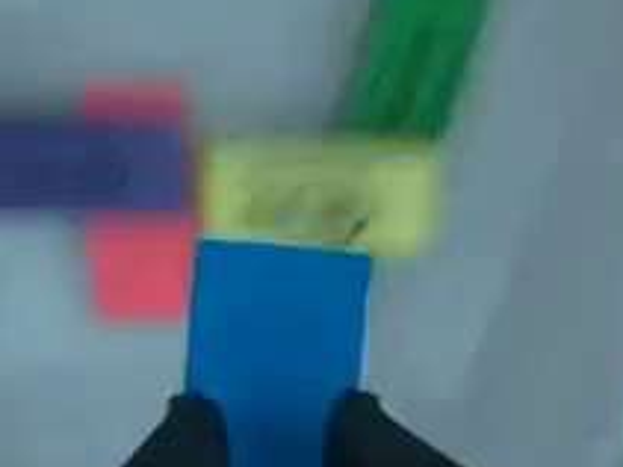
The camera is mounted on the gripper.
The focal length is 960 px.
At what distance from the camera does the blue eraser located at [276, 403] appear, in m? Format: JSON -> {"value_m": 0.099}
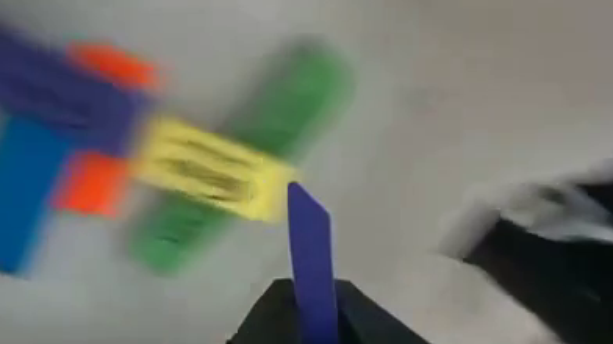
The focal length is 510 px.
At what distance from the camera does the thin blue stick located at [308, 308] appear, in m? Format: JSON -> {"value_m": 0.085}
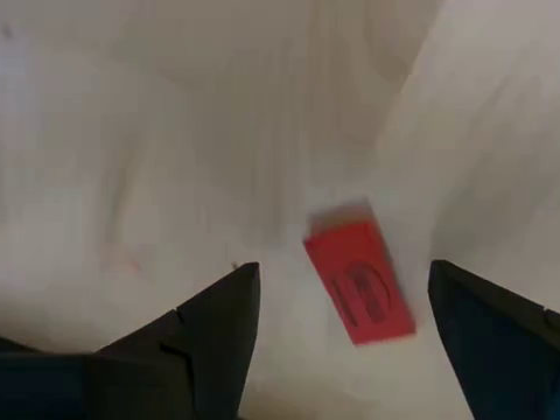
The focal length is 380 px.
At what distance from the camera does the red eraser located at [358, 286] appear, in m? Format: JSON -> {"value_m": 0.118}
